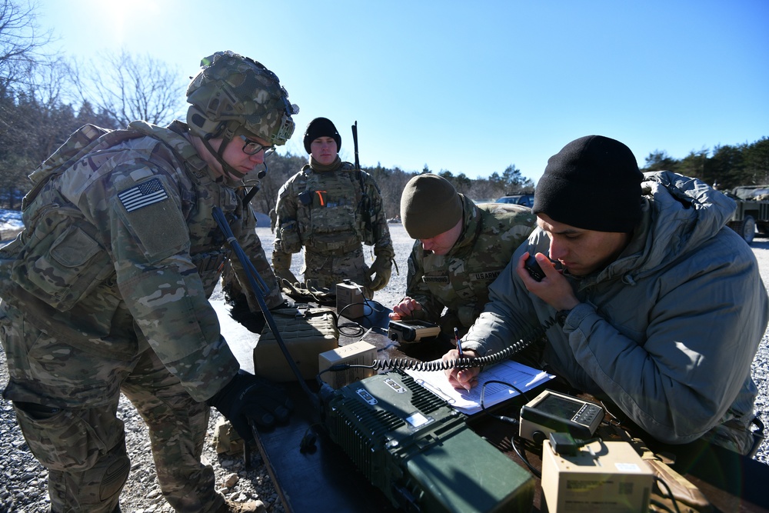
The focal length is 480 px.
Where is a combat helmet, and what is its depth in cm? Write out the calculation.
Location: (238, 101)
Edge pixels: (190, 84), (293, 123)
Span in pixels = sqrt((293 - 190)**2 + (123 - 84)**2) = 110 px
True span ~ 29.1 cm
Depth = focal length * true span / span in pixels = 480 * 29.1 / 110 = 127.0 cm
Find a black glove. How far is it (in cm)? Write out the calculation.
Location: (251, 403)
Edge pixels: (208, 399), (291, 409)
Span in pixels = sqrt((291 - 208)**2 + (409 - 399)**2) = 84 px
True span ~ 18.3 cm
Depth = focal length * true span / span in pixels = 480 * 18.3 / 84 = 104.6 cm
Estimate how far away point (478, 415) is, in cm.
100.2
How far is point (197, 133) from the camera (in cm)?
126.1
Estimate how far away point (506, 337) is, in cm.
123.4
